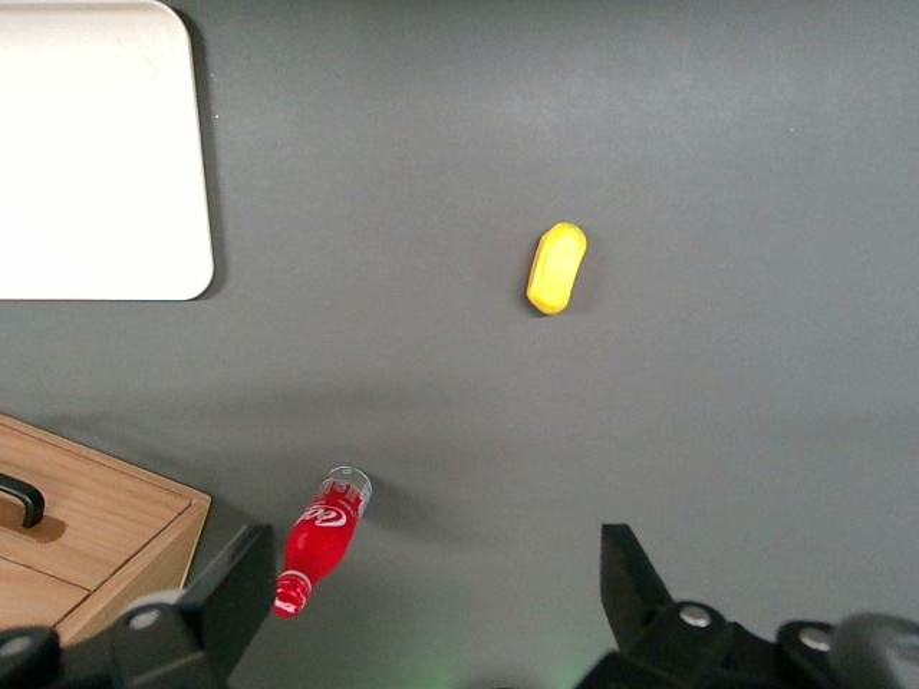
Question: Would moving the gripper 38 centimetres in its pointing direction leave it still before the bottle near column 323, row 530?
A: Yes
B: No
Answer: B

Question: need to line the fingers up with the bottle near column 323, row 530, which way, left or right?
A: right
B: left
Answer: B

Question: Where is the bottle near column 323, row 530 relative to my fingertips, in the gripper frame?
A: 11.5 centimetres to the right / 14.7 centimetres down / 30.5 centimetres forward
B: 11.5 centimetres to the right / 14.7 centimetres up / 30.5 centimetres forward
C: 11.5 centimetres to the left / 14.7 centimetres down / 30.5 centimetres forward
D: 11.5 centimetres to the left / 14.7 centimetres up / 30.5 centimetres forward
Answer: C

